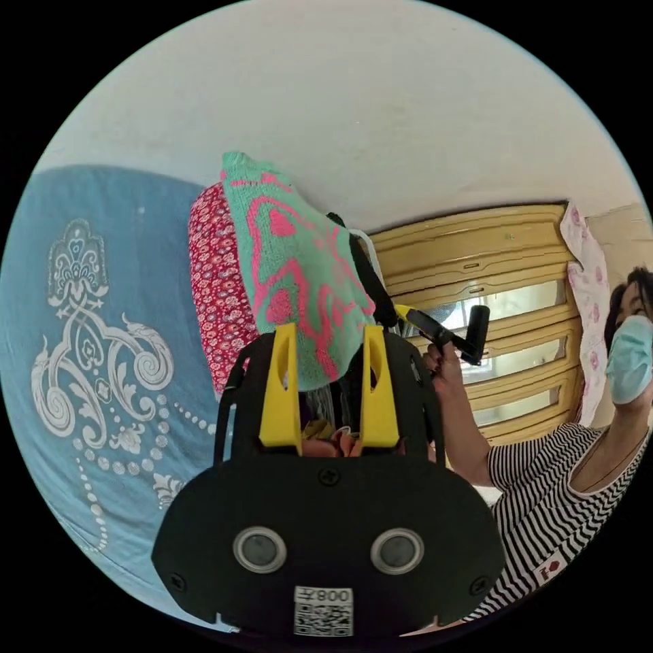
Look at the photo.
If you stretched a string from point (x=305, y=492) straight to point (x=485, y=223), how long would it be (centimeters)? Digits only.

96.4

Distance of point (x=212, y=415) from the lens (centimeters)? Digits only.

29.5

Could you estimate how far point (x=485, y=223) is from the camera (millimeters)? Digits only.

548

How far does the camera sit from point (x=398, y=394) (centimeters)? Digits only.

7.7

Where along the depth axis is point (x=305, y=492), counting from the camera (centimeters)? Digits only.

4.3

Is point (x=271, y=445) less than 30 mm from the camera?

No

